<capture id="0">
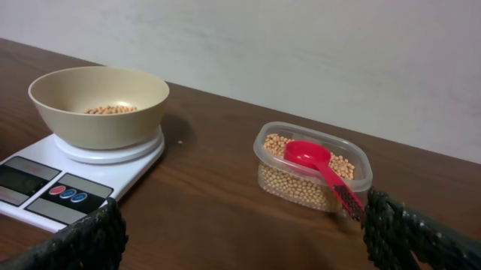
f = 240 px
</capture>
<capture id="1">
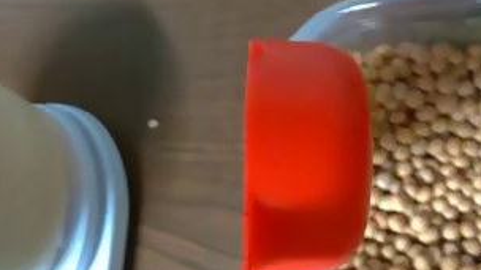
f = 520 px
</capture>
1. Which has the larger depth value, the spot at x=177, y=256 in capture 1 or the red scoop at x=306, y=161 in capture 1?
The spot at x=177, y=256 in capture 1
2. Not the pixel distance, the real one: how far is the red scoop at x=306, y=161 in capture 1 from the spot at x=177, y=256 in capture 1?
Approximately 224 mm
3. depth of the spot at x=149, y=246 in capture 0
Approximately 255 mm
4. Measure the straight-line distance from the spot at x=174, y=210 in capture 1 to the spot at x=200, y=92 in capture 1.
Approximately 74 mm
